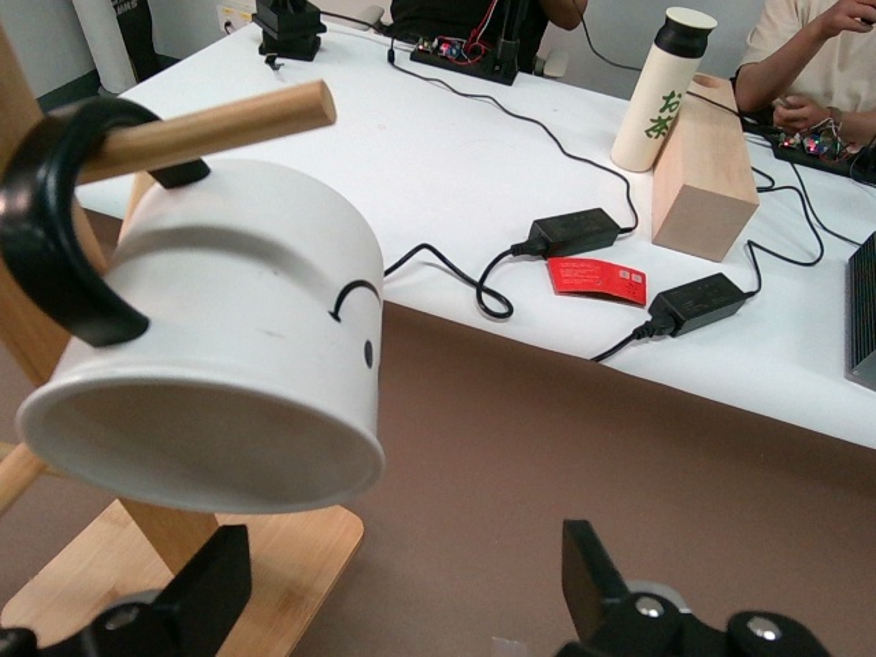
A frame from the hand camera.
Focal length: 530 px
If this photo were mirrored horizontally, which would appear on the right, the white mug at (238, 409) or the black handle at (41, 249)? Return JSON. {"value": "the black handle"}
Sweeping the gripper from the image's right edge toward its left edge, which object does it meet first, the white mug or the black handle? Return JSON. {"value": "the white mug"}
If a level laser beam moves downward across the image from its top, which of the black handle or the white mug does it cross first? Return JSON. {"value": "the black handle"}
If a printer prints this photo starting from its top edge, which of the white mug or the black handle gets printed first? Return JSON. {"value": "the black handle"}
